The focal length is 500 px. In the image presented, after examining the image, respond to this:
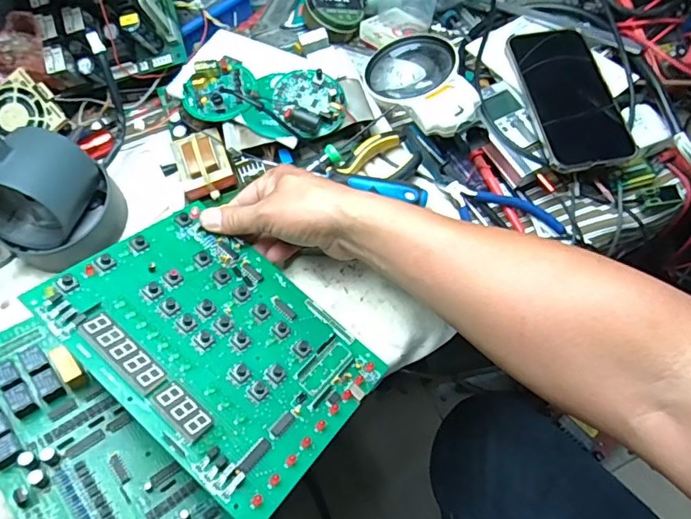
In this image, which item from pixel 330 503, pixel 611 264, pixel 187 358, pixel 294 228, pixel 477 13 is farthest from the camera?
pixel 330 503

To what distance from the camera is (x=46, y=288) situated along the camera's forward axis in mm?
340

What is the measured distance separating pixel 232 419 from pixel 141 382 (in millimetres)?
63

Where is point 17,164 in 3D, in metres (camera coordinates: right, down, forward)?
(-0.259, -0.075, 0.398)

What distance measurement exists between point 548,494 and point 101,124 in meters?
0.603

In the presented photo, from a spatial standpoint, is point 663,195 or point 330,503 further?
point 330,503

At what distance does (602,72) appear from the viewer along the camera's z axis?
48.5cm

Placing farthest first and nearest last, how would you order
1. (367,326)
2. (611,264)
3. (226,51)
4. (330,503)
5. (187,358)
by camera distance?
(330,503)
(226,51)
(367,326)
(187,358)
(611,264)

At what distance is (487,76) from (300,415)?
0.390m

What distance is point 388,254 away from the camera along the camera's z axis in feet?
1.185

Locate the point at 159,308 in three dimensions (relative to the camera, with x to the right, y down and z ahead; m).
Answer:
(-0.134, 0.035, 0.363)

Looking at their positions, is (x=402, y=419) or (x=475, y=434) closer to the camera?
(x=475, y=434)

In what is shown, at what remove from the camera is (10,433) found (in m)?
0.352

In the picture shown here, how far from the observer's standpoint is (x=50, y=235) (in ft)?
1.494

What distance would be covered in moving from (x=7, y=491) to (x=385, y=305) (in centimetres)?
30.2

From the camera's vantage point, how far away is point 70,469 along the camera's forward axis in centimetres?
35.8

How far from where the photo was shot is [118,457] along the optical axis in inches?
14.54

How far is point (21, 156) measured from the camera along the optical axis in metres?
0.402

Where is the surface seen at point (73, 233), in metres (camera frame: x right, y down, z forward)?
(-0.239, -0.023, 0.442)

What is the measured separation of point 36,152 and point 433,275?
335 mm

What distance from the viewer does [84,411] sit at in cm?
38.1

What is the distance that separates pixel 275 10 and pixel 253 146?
0.205m

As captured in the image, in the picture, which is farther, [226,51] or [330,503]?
[330,503]
